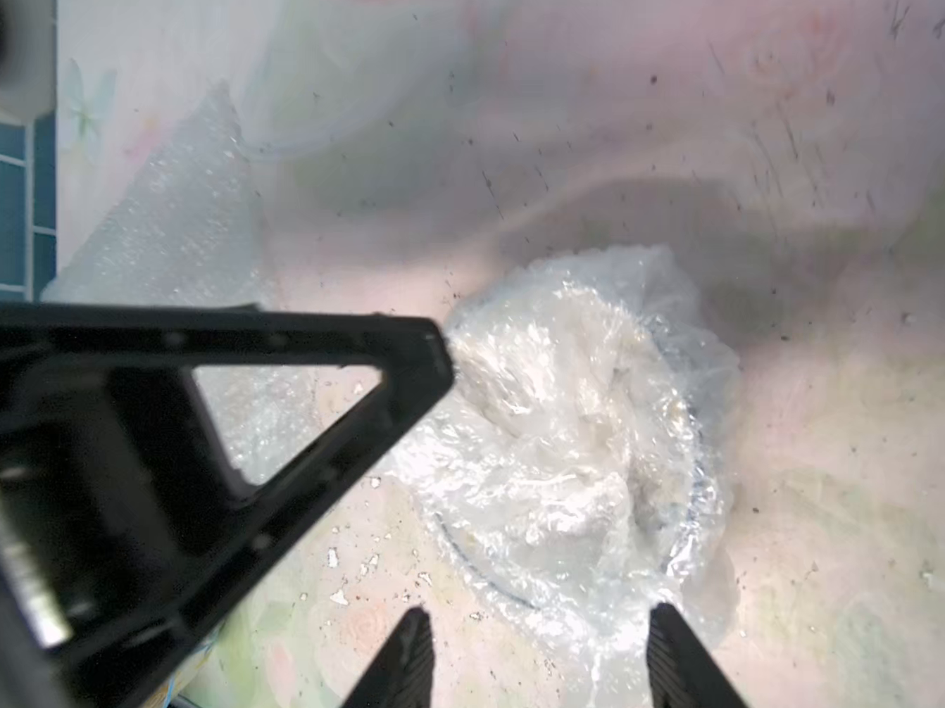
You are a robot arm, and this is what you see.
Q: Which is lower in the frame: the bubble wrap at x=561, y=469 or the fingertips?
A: the fingertips
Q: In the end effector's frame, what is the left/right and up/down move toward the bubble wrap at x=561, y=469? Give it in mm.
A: right by 14 millimetres, down by 35 millimetres
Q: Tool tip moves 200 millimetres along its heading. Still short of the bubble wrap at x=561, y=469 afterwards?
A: no
